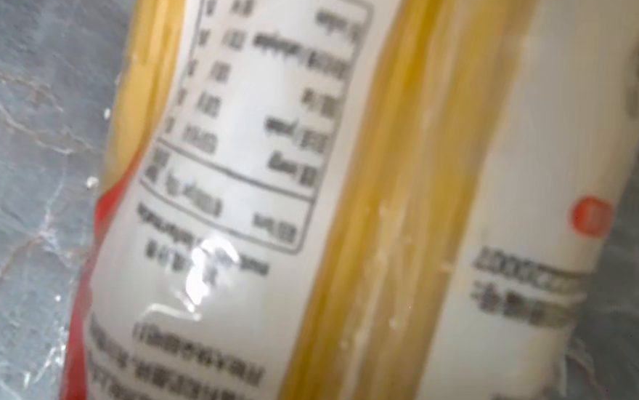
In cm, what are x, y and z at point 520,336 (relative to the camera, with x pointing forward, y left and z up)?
(6.9, -2.5, -1.6)

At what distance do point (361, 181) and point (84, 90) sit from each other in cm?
7.0

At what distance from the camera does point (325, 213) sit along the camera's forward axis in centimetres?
6.2

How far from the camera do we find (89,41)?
3.86 inches

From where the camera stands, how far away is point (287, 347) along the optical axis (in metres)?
0.065

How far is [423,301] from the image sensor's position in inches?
2.57

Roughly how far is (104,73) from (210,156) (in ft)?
0.171

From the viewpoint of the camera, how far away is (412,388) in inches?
2.61

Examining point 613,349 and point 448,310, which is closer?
point 448,310

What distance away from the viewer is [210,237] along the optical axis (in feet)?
0.208

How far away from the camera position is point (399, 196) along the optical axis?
63mm

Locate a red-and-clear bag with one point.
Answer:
(330, 185)

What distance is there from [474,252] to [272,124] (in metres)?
0.030

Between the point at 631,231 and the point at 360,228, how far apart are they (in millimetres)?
63

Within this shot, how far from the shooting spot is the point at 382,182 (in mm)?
62

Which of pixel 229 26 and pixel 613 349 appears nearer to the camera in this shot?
pixel 229 26

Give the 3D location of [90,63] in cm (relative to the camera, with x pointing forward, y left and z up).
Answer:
(9.9, 5.0, 2.8)
